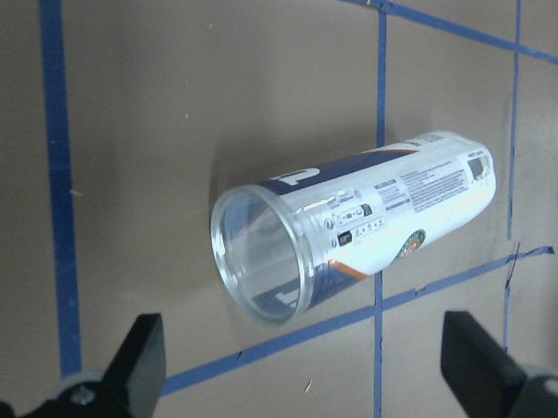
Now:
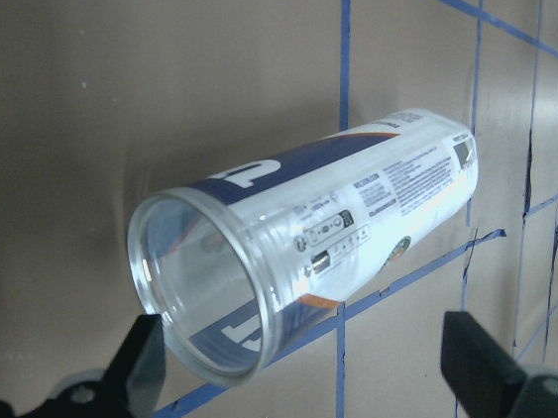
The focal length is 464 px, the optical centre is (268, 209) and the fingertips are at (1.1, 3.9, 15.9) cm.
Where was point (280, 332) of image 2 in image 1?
[313, 289]
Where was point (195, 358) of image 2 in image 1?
[253, 309]
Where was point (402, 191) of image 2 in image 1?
[416, 193]
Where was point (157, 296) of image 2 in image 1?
[228, 265]
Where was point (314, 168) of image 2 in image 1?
[345, 174]
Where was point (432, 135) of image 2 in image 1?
[448, 151]
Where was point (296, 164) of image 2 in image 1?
[331, 171]
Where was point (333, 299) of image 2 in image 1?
[354, 267]
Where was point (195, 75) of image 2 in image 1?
[262, 108]
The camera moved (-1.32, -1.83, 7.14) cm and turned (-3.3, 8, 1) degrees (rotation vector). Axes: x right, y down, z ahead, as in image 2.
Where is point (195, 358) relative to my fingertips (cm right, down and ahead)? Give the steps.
Same point in image 1: (253, 309)
Lens distortion: small
Without the rotation = (253, 309) rotated by (3.3, -8, -1) degrees = (189, 283)
Parallax in y = 283 - 358 = -75 px
Pixels from centre = 283 - 209 = 74 px
Depth = (focal length * move down - pixels from centre * move ahead) / parallax = (464 * (-1.83) - 74 * 7.14) / (-75) = (-849.12 - 528.36) / (-75) = -1377.48 / (-75) = 18.4 cm
Right of the camera = (x - centre x) * depth / focal length = (195 - 268) * 18.4 / 464 = -2.9 cm
Down from the camera = (y - centre y) * depth / focal length = (358 - 209) * 18.4 / 464 = 5.9 cm
Offset = (right, down, depth) - fingertips = (-2.9, 5.9, 18.4) - (1.1, 3.9, 15.9) = (-4.0, 2.0, 2.5) cm
Would the fingertips close on that exact spot? no
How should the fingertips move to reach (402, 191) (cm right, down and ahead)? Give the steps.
Same point in image 1: (416, 193)
Lens distortion: small
Without the rotation = (416, 193) rotated by (3.3, -8, -1) degrees = (347, 165)
Parallax in x = 347 - 402 = -55 px
Pixels from centre = 347 - 268 = 79 px
Depth = (focal length * move right - pixels from centre * move ahead) / parallax = (464 * (-1.32) - 79 * 7.14) / (-55) = (-612.48 - 564.06) / (-55) = -1176.54 / (-55) = 21.4 cm
Right of the camera = (x - centre x) * depth / focal length = (402 - 268) * 21.4 / 464 = 6.2 cm
Down from the camera = (y - centre y) * depth / focal length = (191 - 209) * 21.4 / 464 = -0.8 cm
Offset = (right, down, depth) - fingertips = (6.2, -0.8, 21.4) - (1.1, 3.9, 15.9) = (5.1, -4.7, 5.5) cm
Would the fingertips close on that exact spot? no
